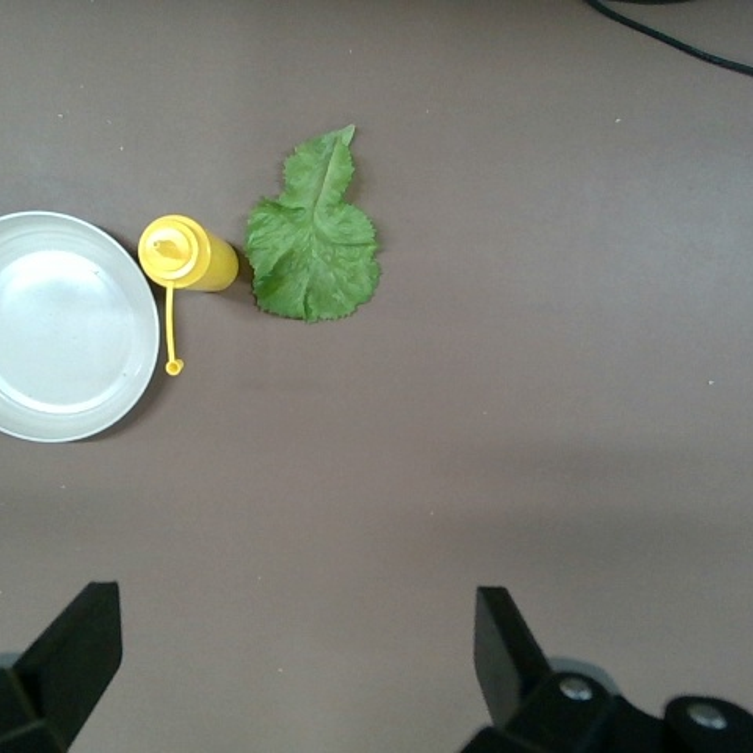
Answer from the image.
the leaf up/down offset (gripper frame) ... up by 13.4 cm
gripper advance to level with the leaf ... 37.8 cm
